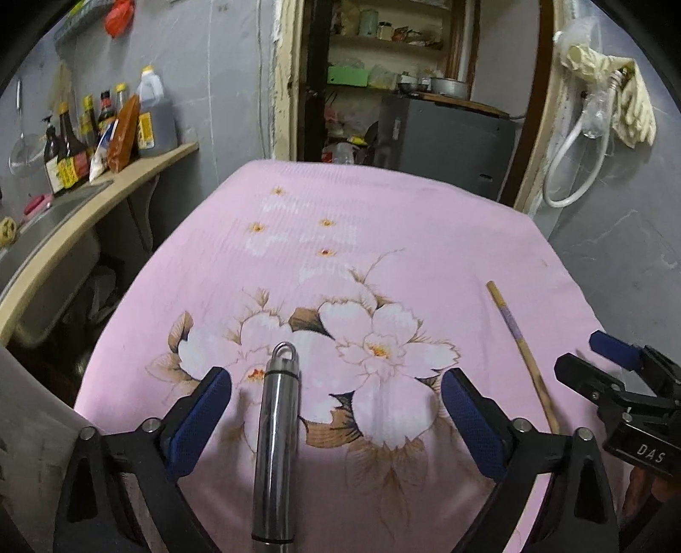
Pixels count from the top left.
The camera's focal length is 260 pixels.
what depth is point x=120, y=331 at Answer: 145 mm
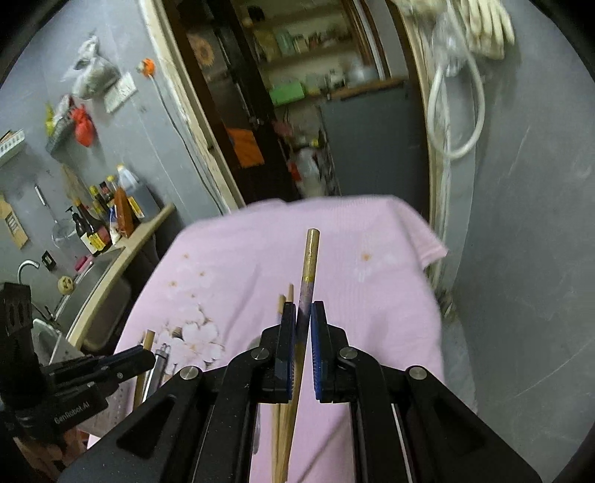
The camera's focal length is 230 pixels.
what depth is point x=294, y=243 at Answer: 354 mm
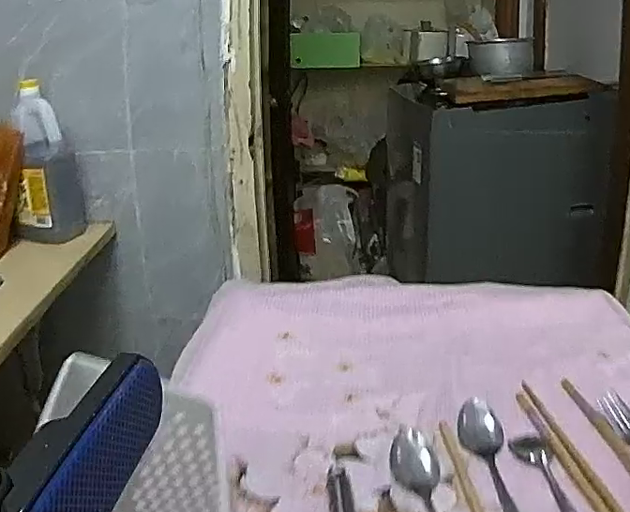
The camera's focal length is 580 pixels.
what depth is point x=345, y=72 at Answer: 2123 mm
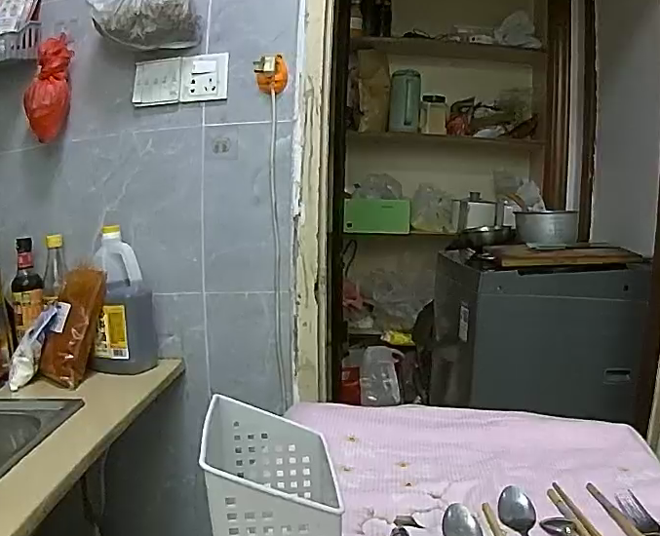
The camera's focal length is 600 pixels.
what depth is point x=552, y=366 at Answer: 1393 mm
